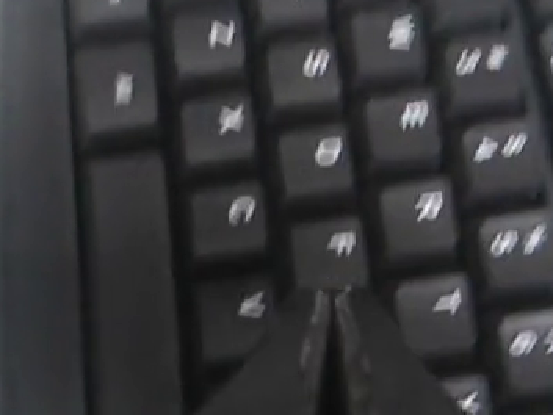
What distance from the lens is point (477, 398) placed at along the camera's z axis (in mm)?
144

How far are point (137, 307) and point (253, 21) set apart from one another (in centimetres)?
6.3

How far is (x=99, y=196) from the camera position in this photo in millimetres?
155

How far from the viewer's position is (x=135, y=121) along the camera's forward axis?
0.157 m

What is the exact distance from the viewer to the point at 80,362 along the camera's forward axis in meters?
0.150

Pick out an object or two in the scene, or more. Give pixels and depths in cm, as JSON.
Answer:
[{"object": "keyboard", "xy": [126, 295], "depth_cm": 15.1}]

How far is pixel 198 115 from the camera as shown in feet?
0.515

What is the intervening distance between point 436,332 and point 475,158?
0.036 m

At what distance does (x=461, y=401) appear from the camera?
14.4 cm

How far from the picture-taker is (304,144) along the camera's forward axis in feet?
0.509

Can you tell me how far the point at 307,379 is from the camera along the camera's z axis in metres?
0.088

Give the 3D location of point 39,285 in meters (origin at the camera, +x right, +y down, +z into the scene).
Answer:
(-0.046, 0.015, 0.155)

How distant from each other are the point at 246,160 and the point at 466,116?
1.82 inches

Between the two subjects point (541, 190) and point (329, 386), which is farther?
point (541, 190)

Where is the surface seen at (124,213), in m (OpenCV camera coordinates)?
(-0.030, 0.001, 0.154)

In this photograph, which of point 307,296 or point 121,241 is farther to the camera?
point 121,241
